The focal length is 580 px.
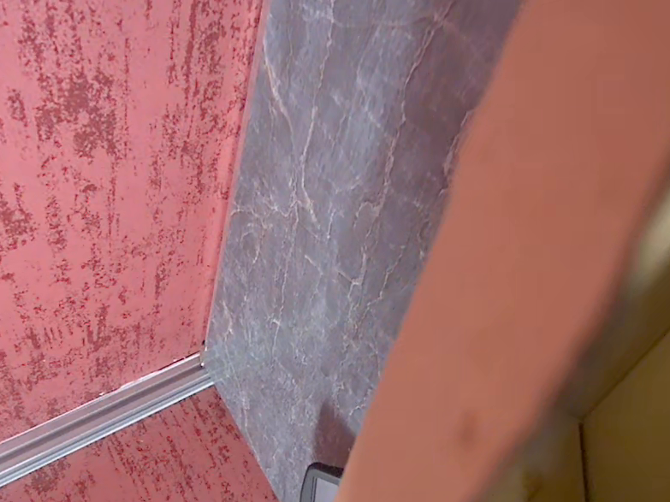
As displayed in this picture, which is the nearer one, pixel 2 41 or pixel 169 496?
pixel 2 41

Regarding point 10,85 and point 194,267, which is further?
point 194,267

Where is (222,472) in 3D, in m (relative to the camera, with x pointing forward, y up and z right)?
(0.725, -0.273, -0.148)

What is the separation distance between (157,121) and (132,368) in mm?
365

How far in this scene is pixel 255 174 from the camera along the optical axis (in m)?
0.463

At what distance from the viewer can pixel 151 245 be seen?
54.6 centimetres

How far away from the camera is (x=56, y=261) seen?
48.3cm

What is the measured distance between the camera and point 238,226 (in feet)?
1.697

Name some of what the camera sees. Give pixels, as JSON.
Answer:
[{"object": "paper box", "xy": [471, 331]}]

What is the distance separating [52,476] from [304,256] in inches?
18.19

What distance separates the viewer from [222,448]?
74.3 centimetres

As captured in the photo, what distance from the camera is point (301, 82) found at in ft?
1.246

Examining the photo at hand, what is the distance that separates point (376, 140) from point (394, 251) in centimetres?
6.1

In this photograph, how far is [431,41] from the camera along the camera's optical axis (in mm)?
285

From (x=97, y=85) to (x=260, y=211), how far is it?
0.472 feet

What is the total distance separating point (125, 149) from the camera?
1.455 ft

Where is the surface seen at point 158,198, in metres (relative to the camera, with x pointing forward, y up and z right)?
(0.505, 0.038, -0.151)
